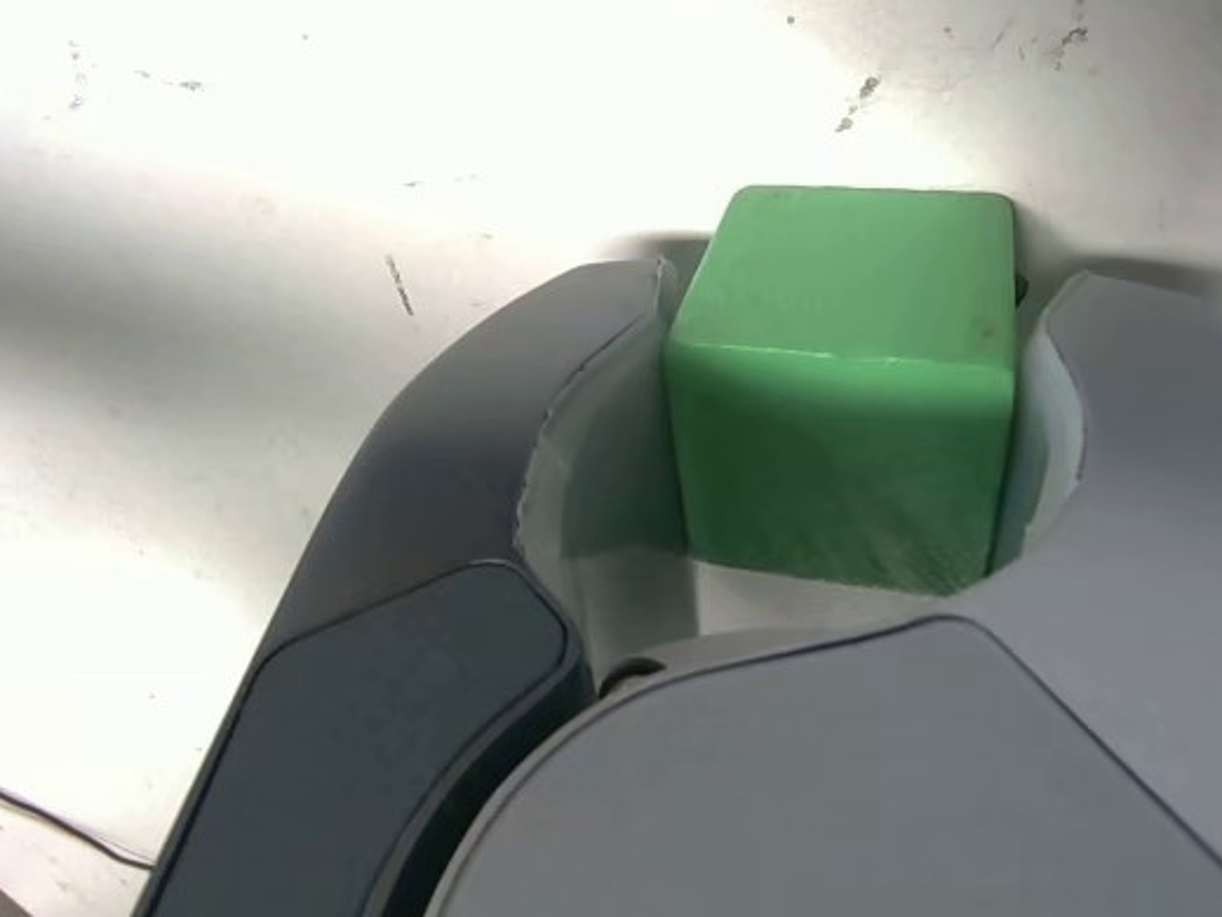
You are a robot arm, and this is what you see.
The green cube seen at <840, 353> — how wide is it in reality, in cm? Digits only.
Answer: 3.9
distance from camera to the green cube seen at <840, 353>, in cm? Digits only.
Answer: 10.3
